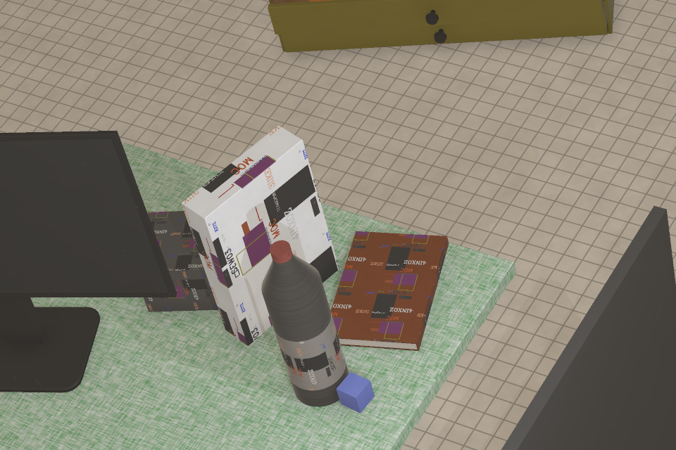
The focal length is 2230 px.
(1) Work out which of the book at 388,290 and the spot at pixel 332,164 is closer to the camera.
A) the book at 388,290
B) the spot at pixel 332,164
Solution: A
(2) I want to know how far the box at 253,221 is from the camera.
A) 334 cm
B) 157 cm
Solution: A
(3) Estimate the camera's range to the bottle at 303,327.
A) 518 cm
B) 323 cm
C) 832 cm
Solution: B
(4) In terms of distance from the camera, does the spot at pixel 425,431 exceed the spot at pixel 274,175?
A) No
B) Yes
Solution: B
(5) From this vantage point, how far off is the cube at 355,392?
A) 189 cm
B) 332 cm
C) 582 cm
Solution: B
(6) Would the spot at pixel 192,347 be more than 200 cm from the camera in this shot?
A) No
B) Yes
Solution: B
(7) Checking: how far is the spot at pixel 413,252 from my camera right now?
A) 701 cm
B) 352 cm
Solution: B
